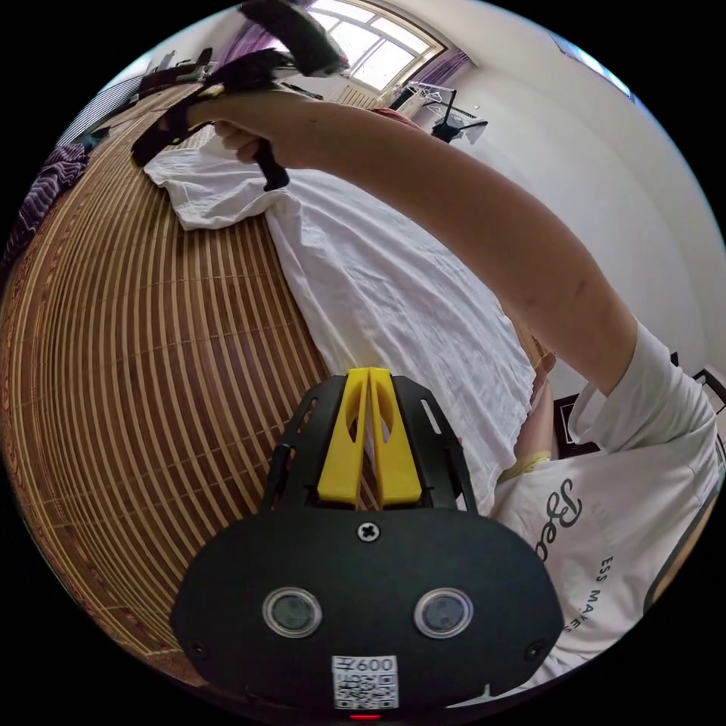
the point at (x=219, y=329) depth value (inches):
11
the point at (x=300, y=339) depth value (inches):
14
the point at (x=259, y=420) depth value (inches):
11
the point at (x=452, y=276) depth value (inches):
30
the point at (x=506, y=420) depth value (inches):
25
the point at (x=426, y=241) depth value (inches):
30
